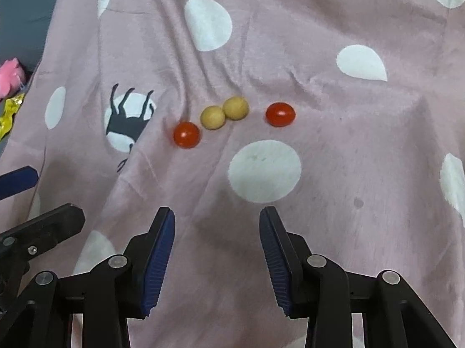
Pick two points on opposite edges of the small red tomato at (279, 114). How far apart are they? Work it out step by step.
Actual size ≈ 3.1 cm
Opposite edges: (265, 114), (295, 114)
Apparent size = 295 - 265 = 30 px
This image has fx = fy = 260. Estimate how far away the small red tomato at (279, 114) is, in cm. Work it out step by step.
Distance from the camera = focal length · actual size / apparent size = 260 · 3.1 / 30 = 26.9 cm
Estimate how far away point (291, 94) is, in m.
0.27
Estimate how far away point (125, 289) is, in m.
0.07
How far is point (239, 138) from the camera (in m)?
0.27
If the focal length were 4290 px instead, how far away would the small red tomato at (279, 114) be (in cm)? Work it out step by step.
Distance from the camera = focal length · actual size / apparent size = 4290 · 3.1 / 30 = 443.3 cm
